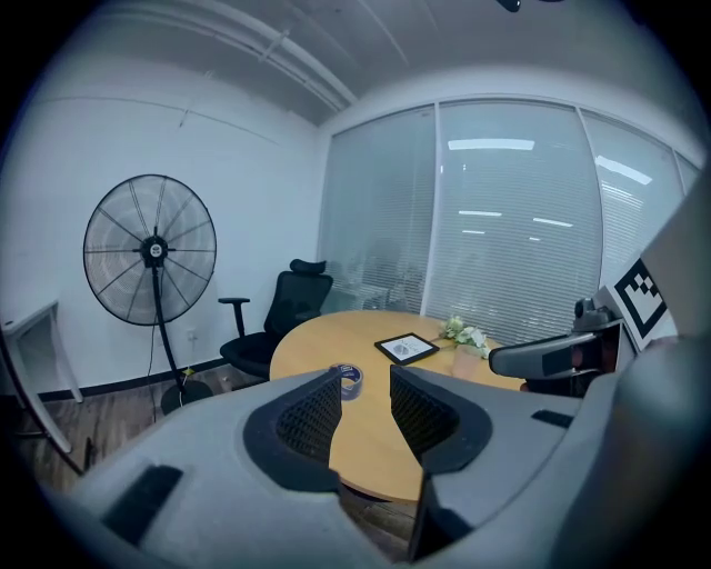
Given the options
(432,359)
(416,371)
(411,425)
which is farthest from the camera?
(432,359)

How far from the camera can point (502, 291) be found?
31.01 inches

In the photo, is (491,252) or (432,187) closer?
(491,252)

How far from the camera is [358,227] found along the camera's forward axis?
4.425ft

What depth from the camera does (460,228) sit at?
910 mm

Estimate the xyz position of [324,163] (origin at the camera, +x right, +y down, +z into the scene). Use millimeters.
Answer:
(-360, -1238, 1493)

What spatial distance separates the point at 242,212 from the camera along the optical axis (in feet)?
3.812

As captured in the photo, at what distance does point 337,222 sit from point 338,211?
0.104 meters

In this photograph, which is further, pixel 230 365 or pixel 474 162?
pixel 230 365

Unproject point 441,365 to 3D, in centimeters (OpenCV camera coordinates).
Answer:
(27.9, 27.8, 50.7)

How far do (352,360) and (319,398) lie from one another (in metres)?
0.467

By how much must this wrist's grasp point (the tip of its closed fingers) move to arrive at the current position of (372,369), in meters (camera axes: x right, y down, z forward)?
(0.030, 0.204, 0.359)

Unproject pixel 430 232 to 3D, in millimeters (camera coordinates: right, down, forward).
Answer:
(463, -336, 1029)

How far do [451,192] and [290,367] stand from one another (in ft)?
4.036

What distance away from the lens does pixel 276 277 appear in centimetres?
146.3

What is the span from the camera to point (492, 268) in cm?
81.8

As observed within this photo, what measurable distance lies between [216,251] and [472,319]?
62.61 inches

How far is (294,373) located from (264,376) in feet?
1.743

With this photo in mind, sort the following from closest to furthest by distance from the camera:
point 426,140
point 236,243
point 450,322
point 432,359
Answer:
point 432,359
point 450,322
point 426,140
point 236,243

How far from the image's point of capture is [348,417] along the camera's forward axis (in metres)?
0.292

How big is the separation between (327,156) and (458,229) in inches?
58.18

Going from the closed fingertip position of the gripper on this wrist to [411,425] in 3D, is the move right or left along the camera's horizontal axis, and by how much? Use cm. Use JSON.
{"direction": "right", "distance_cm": 1.8}

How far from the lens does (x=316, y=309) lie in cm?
127.5

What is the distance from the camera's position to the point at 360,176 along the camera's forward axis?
129.9 cm

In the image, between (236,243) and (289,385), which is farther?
(236,243)

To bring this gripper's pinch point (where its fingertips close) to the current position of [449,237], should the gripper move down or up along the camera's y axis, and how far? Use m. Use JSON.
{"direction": "up", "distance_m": 0.345}

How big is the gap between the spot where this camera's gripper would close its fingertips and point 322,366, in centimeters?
41.0
